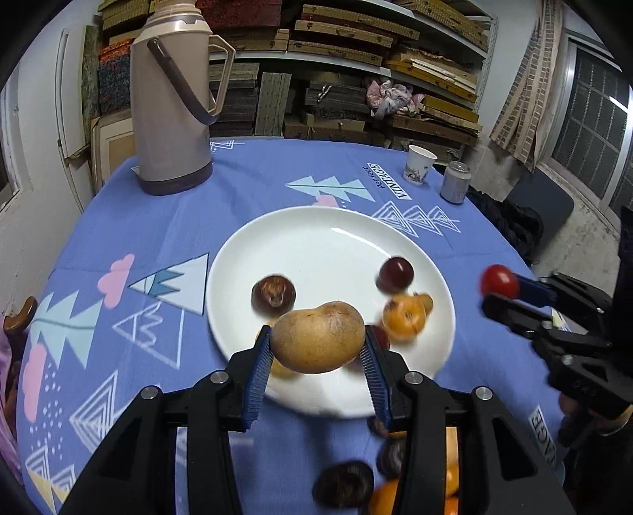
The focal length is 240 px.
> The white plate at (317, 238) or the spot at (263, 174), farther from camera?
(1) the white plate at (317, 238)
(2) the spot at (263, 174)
2
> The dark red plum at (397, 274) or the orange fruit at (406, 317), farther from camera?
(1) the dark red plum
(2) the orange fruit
1
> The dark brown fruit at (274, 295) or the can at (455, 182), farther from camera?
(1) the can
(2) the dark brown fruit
1
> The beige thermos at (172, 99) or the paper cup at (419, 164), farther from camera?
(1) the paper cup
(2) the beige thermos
1
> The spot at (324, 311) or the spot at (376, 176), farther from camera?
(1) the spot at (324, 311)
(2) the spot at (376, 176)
2
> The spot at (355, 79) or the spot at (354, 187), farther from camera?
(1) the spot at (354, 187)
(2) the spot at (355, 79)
2
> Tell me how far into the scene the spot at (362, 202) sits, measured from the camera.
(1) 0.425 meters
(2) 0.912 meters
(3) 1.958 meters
1
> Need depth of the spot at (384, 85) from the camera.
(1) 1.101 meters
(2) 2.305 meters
1
